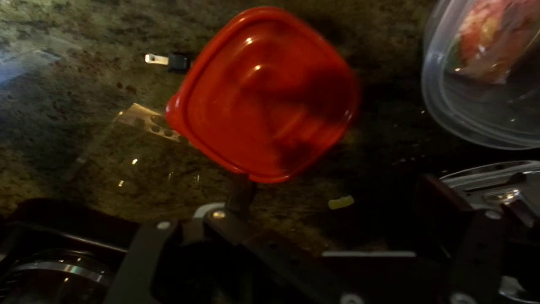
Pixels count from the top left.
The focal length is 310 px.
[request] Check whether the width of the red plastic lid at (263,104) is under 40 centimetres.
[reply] Yes
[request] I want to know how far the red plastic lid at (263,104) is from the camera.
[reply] Depth: 298 millimetres.
